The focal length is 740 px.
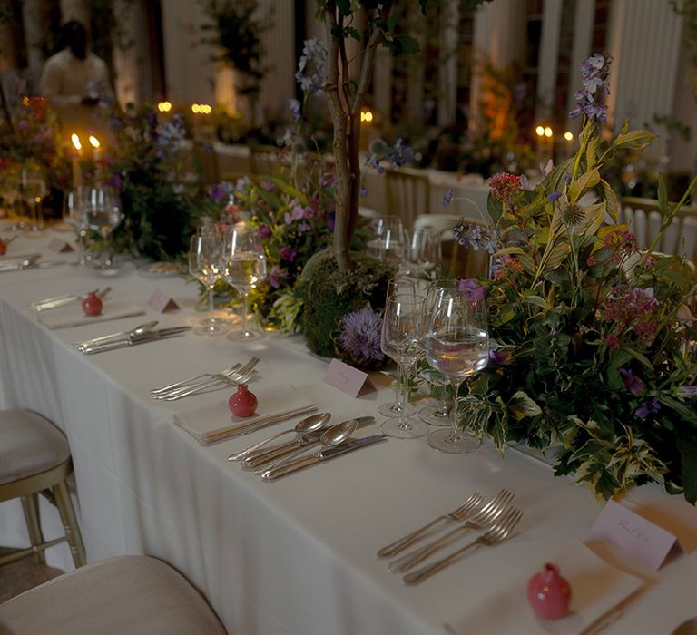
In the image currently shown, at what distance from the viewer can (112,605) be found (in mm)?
1231

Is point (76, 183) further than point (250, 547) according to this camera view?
Yes

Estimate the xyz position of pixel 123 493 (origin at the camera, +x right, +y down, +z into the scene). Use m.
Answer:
(-0.45, 0.35, 1.47)

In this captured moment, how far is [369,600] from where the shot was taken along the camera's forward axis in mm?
883

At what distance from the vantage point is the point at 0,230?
300 centimetres

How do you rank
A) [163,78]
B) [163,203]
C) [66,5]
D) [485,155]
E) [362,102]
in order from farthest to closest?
[163,78] > [66,5] > [485,155] > [163,203] > [362,102]

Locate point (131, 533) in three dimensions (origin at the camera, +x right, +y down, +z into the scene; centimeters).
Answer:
(-43, 43, 147)

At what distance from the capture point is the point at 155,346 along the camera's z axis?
167cm

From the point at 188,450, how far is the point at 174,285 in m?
1.04

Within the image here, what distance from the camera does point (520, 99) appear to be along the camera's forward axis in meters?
5.08

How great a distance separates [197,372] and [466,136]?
16.7 feet

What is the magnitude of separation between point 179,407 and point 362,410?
1.11 feet

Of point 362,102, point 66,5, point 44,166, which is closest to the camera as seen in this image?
point 362,102

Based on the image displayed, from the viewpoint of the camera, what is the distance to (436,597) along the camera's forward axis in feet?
2.80

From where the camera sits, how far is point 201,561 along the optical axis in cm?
126

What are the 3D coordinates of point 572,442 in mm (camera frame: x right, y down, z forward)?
(330, 184, 1089)

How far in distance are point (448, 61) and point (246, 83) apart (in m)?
2.54

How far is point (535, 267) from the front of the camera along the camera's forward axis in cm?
112

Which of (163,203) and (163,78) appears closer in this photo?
(163,203)

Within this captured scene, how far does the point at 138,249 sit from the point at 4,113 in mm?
1528

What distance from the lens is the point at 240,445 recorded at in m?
1.22

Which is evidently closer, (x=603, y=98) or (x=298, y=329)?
(x=603, y=98)

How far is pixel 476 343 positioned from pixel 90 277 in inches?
60.8
